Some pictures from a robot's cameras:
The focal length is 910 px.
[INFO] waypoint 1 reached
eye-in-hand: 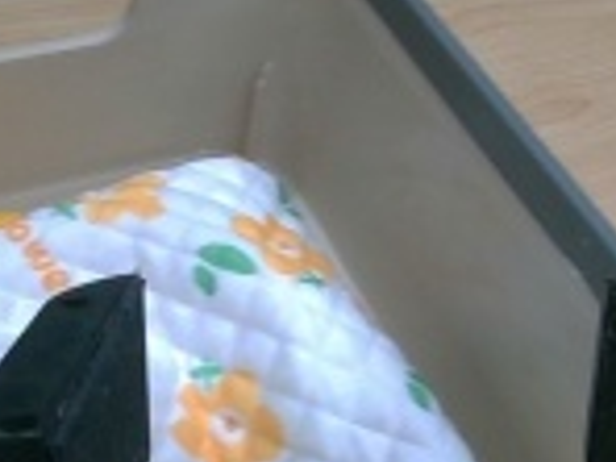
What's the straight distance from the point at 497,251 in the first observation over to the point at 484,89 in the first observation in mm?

It comes to 37 mm.

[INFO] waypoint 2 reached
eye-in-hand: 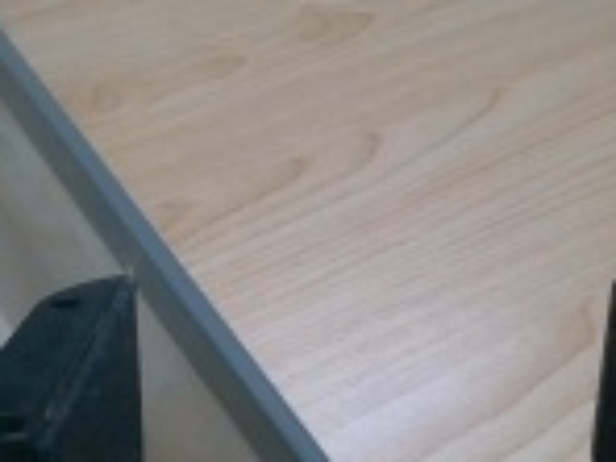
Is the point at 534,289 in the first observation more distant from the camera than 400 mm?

No.

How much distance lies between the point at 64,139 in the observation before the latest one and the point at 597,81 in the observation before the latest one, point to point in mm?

I'd say 211 mm.

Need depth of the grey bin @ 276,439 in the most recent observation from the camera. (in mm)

144 mm or so.

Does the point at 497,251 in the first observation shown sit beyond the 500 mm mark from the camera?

No.

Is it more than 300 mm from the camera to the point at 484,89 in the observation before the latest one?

No.

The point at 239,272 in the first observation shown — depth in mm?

Close to 215 mm.

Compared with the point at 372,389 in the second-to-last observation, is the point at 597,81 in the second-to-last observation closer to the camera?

No.

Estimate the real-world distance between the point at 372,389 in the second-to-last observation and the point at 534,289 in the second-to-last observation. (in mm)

Straight line: 43 mm.

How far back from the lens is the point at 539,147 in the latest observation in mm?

Depth: 349 mm.

